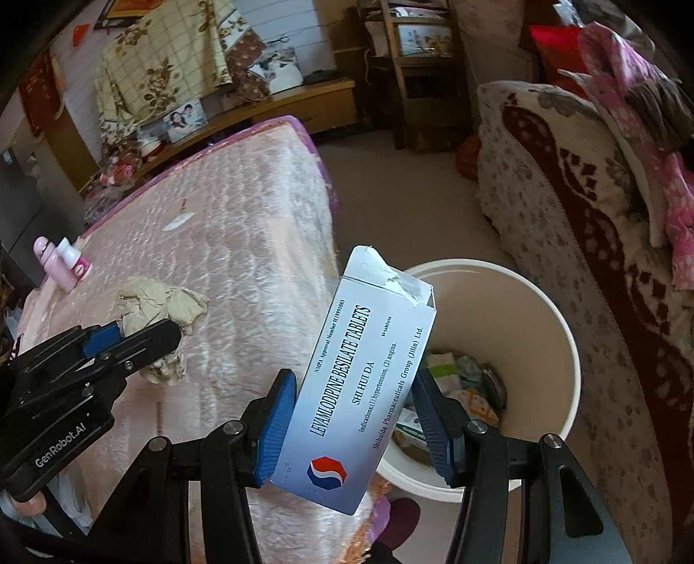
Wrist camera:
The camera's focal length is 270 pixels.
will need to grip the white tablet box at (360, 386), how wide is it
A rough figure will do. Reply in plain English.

43 mm

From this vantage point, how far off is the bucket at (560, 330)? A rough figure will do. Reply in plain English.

229 mm from the camera.

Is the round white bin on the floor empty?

No, there are items in it.

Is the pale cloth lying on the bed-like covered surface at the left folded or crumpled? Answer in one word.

Crumpled

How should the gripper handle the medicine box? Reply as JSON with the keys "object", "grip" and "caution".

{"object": "medicine box", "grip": "hold it gently by its opposite sides", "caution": "do not squeeze hard, as the thin carton could crush"}

